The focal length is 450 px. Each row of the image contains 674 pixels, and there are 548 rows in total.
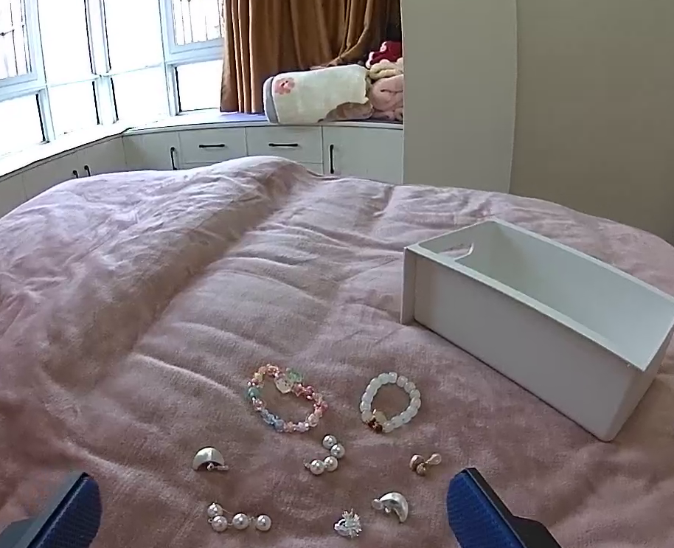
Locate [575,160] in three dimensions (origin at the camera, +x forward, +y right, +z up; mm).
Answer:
(1432, 859, 433)

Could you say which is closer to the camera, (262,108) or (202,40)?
(262,108)

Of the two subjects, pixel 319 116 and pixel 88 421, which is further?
pixel 319 116

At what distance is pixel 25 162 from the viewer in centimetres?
159.4

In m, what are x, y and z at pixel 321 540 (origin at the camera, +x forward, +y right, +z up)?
(0.282, -0.007, -0.188)

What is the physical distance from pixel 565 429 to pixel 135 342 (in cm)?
46.0

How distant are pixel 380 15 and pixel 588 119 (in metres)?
1.117

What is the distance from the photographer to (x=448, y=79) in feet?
4.565

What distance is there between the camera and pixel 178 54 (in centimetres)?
246.3

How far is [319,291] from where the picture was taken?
0.578 meters

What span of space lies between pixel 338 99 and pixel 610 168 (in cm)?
110.4

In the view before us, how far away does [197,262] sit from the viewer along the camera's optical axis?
0.618 meters

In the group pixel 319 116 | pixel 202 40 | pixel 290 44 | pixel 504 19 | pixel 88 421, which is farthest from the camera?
pixel 202 40

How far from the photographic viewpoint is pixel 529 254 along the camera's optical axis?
0.561m

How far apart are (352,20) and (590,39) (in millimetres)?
1160

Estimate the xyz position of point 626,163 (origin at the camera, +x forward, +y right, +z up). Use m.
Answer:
(1.387, 1.069, 0.446)

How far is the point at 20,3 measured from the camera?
1.834 meters

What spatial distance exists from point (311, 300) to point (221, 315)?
0.116m

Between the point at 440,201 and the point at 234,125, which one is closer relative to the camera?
the point at 440,201

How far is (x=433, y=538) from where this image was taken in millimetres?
290

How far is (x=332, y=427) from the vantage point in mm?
383

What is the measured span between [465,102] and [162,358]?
1338 mm

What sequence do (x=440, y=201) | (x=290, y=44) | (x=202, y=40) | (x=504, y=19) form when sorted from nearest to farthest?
1. (x=440, y=201)
2. (x=504, y=19)
3. (x=290, y=44)
4. (x=202, y=40)
